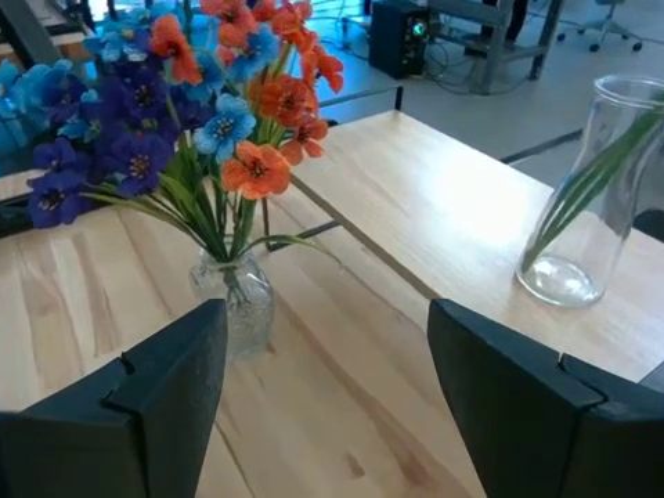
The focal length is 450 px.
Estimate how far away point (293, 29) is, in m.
0.290
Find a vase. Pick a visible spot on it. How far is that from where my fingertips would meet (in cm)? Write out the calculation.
Where the fingertips would meet: at (338, 322), depth ≈ 10.9 cm
Vase: at (570, 257), depth ≈ 30.8 cm
Ahead = object depth - fingertip depth = 30.8 - 10.9 = 19.9 cm
Right of the fingertips ≈ 18.0 cm
Down from the fingertips ≈ -1.0 cm
Total distance = sqrt(ahead^2 + right^2 + down^2) = sqrt(19.9^2 + 18.0^2 + (-1.0)^2) = 26.9 cm
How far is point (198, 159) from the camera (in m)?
0.300
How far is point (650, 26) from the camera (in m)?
3.721
